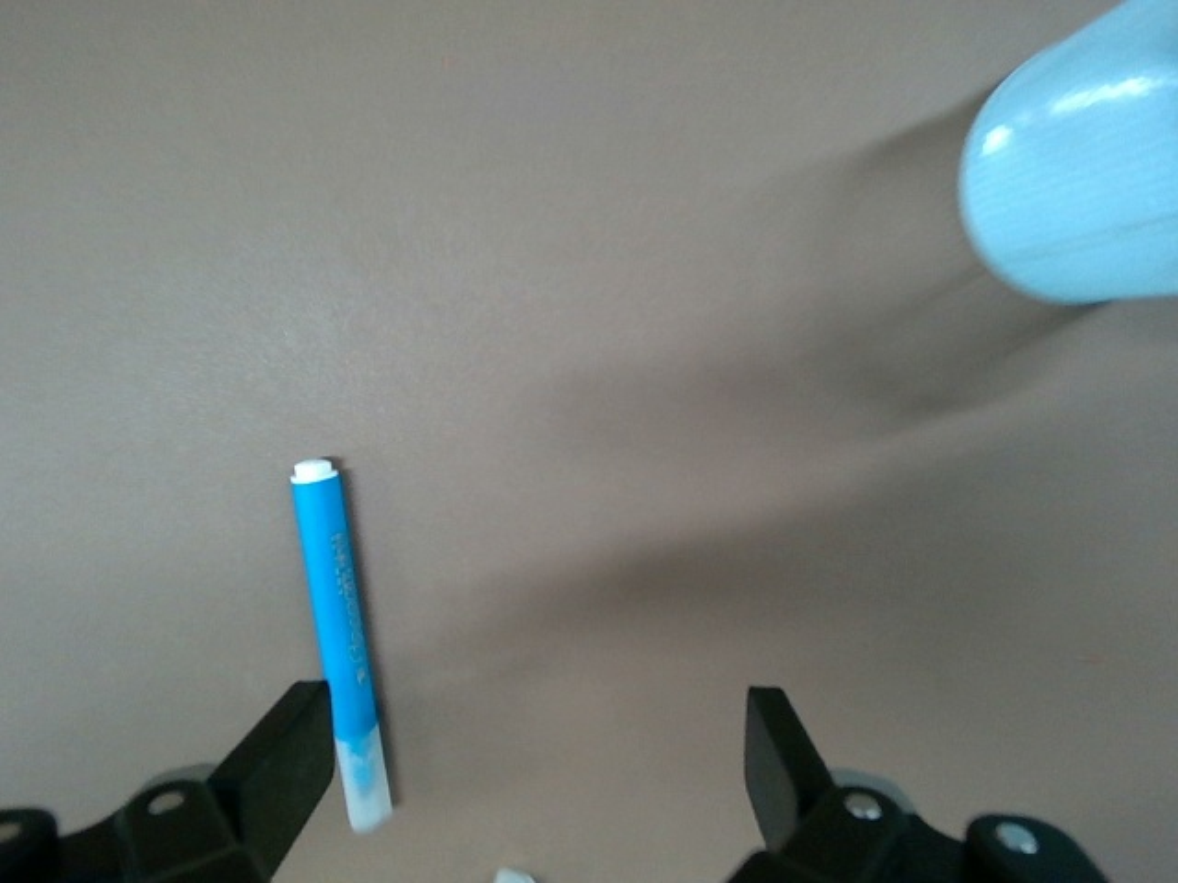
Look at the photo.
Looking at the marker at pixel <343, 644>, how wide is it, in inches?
0.6 inches

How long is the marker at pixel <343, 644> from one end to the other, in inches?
5.4 inches

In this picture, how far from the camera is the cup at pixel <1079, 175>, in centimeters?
17.2 centimeters

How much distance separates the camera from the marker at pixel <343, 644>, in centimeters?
24.6 centimeters

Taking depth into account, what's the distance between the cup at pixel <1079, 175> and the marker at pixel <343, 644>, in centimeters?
25.7 centimeters

